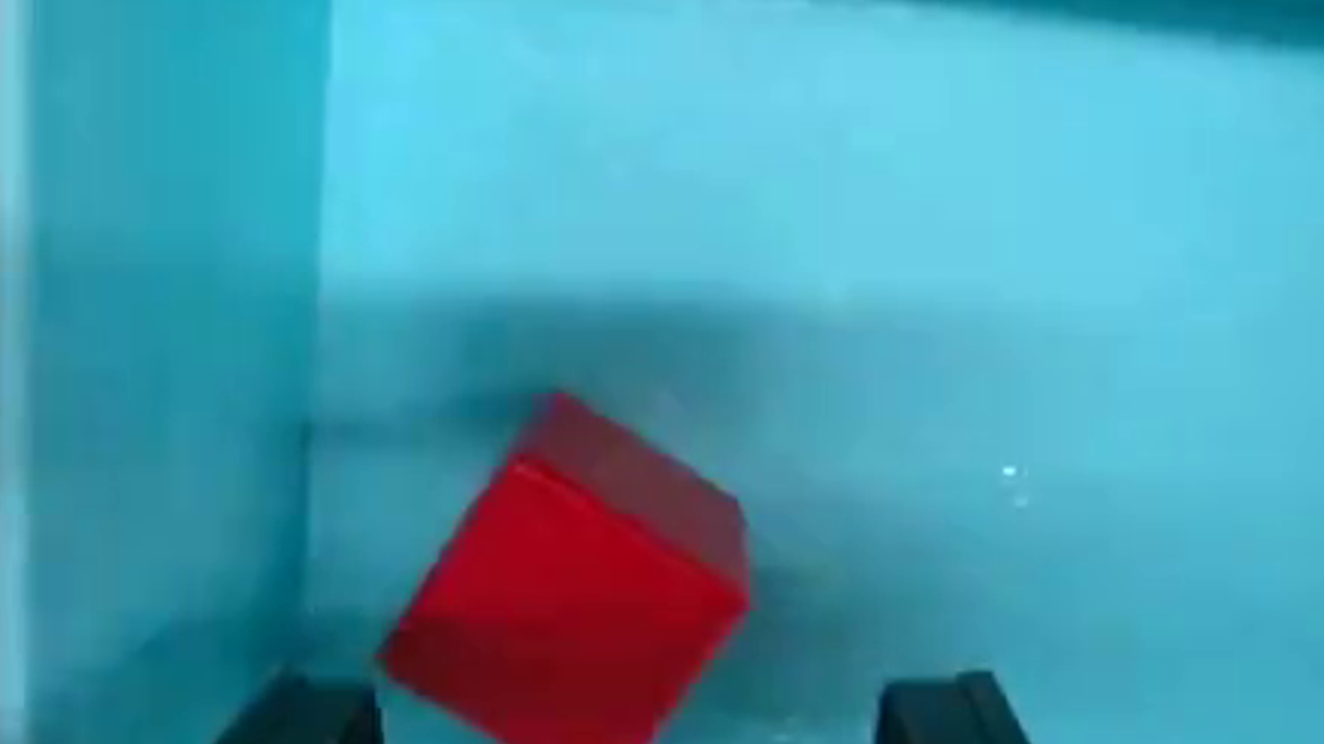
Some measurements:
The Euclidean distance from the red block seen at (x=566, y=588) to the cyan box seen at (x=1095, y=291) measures 12.5 cm.
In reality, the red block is 4.8 cm wide.
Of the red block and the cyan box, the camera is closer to the red block.
